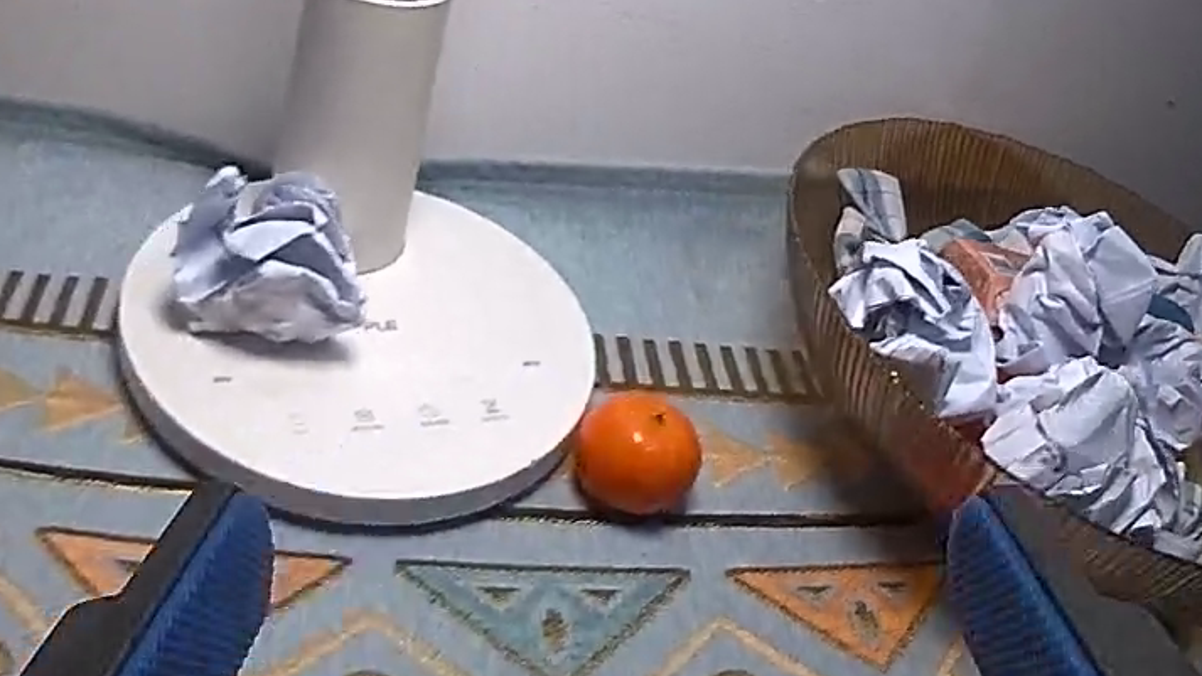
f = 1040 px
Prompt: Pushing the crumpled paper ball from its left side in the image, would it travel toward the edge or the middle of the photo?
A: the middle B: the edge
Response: A

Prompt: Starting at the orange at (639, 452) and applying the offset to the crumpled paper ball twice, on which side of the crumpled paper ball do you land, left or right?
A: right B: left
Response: B

